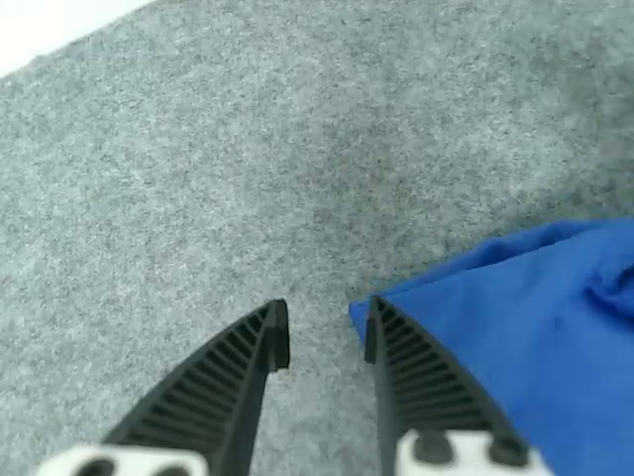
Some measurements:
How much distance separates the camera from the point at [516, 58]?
24.8 centimeters.
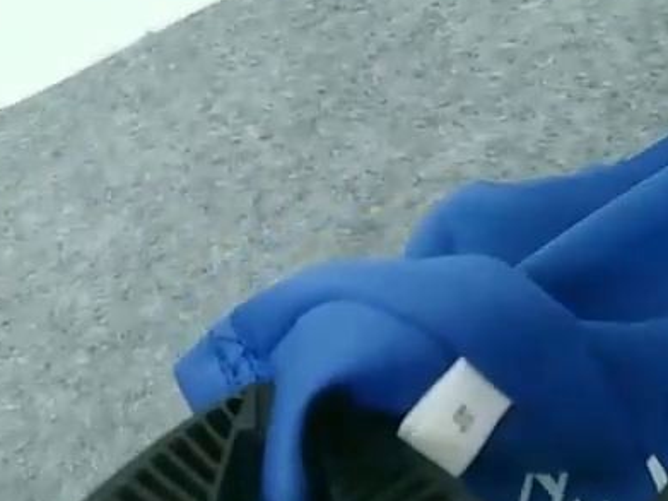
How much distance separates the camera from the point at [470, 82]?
31.8 centimeters.
